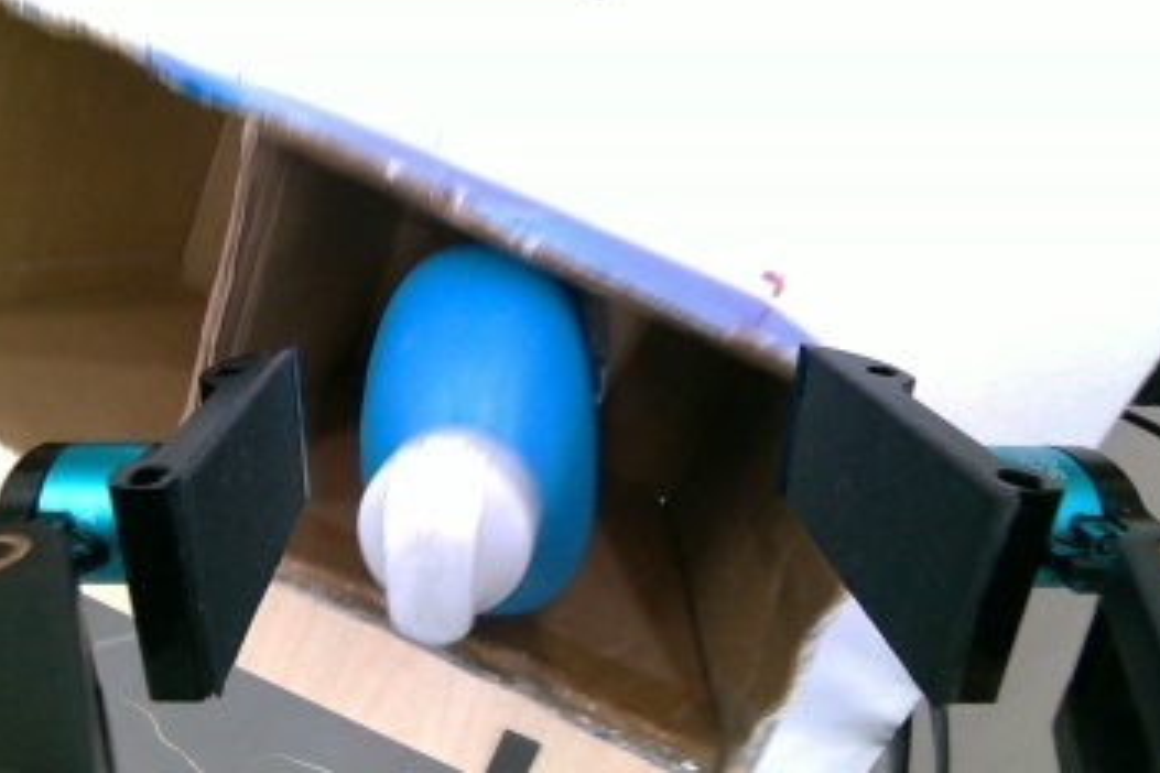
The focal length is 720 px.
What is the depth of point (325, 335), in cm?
26.0
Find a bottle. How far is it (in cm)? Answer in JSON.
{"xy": [480, 450], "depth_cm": 13.7}
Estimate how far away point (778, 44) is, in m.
0.275
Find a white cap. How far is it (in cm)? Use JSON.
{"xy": [451, 503], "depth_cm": 13.0}
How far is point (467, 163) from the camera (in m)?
0.306
